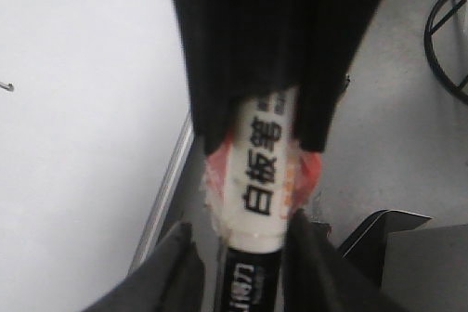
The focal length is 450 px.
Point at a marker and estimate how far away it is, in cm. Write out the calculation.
Position in the image: (251, 213)
Endpoints: (219, 234), (282, 244)
Span in pixels = sqrt((282 - 219)^2 + (244 - 234)^2) = 64 px
True span ≈ 1.5 cm
Depth = focal length * true span / span in pixels = 450 * 1.5 / 64 = 10.5 cm
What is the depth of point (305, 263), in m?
0.10
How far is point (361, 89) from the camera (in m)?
1.38
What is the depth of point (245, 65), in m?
0.09
